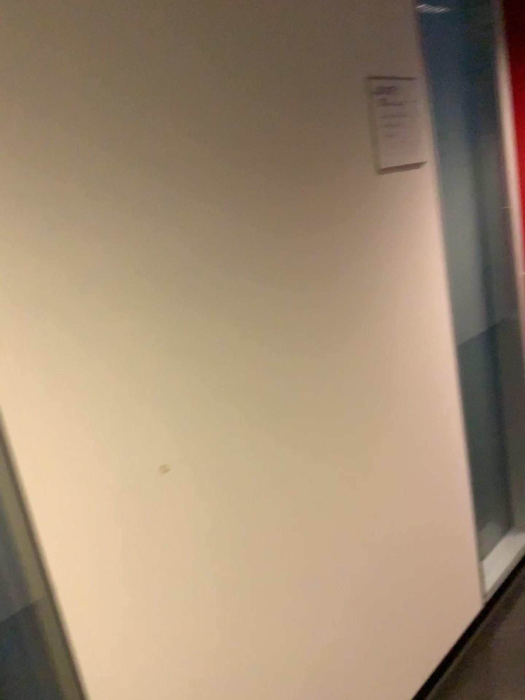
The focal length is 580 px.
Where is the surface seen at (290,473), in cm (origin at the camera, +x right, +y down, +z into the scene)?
(6, 27, 122)

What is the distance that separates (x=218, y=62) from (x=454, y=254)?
1.03 m

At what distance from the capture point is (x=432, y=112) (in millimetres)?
1565

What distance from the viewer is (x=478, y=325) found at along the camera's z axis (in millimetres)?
1883

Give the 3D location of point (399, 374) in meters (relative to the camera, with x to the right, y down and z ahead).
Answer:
(0.35, 0.08, 1.49)

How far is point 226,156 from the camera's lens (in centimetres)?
107

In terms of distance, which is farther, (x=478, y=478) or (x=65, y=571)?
(x=478, y=478)

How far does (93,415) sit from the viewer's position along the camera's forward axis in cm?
91

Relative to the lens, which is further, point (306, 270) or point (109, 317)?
point (306, 270)

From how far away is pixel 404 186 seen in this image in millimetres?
1472

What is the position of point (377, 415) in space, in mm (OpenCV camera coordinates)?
(285, 180, 1428)

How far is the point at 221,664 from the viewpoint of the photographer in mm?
1112

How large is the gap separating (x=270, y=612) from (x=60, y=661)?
486 mm

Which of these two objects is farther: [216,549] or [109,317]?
[216,549]

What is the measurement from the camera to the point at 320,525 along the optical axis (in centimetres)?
129

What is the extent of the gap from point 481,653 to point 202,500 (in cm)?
129

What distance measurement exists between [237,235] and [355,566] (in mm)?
838

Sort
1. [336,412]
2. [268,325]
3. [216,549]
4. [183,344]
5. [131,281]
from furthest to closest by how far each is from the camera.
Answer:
1. [336,412]
2. [268,325]
3. [216,549]
4. [183,344]
5. [131,281]

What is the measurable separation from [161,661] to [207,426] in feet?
1.36

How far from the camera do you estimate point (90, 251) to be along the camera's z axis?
898 millimetres

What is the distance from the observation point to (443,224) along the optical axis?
1.69 m

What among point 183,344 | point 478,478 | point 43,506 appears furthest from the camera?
point 478,478

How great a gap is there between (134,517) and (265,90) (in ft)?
2.71
